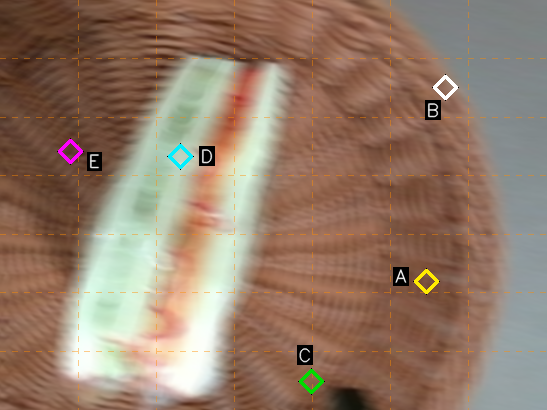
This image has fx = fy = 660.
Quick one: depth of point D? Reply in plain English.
I'd say 9.9 inches.
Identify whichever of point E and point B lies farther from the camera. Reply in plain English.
Point E, by depth.
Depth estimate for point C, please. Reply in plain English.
13.2 inches or so.
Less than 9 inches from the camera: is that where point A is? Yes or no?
No
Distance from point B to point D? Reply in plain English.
About 4.2 inches.
